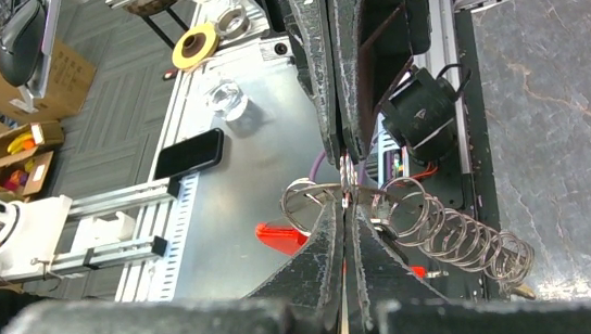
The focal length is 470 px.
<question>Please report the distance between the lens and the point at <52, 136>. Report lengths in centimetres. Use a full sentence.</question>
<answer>From the viewpoint of this photo, the point at <52, 136> is 277.6 cm away.</answer>
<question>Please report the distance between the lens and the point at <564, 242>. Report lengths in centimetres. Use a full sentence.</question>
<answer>From the viewpoint of this photo, the point at <564, 242> is 49.2 cm away.</answer>
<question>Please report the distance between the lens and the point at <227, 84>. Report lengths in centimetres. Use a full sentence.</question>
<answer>From the viewpoint of this photo, the point at <227, 84> is 87.6 cm away.</answer>
